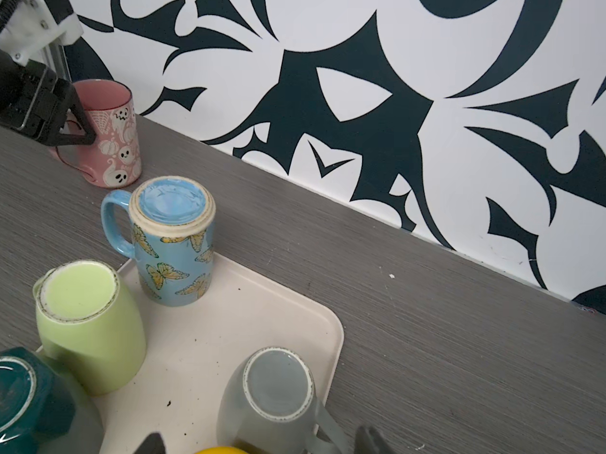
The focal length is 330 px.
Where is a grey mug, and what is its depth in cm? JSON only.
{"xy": [271, 414], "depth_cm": 22.2}
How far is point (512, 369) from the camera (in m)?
0.401
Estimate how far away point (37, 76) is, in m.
0.329
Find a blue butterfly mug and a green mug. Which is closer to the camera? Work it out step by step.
Blue butterfly mug: pixel (170, 206), depth ≈ 31.8 cm
Green mug: pixel (90, 325), depth ≈ 24.8 cm
Comparison: 24.8 < 31.8
Closer: green mug
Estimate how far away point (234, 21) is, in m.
0.506
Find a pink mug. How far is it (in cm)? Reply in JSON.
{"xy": [109, 160], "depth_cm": 45.5}
